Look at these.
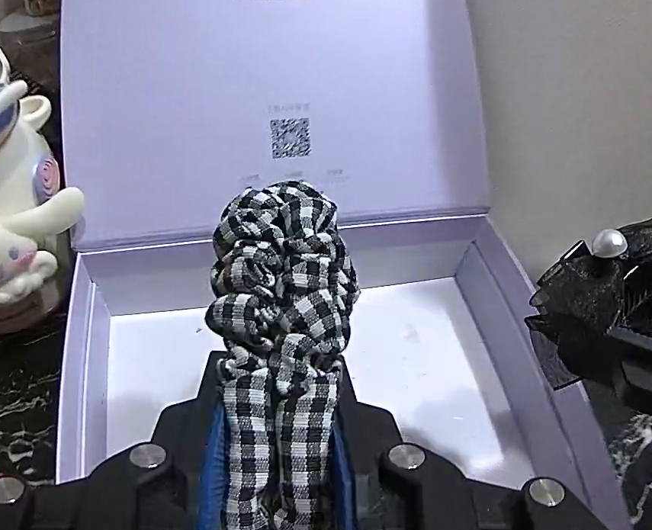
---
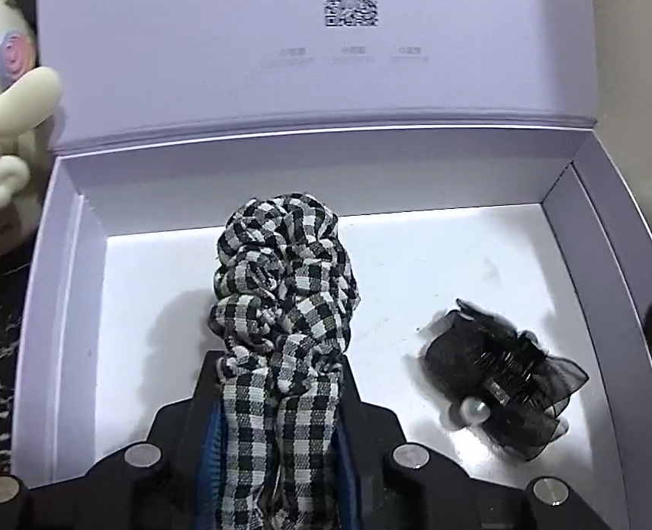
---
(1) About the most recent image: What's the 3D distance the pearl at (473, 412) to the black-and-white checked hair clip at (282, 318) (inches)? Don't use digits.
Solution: four inches
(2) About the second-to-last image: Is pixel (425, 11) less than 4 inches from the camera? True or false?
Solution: false
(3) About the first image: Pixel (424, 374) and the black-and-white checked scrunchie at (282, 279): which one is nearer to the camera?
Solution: the black-and-white checked scrunchie at (282, 279)
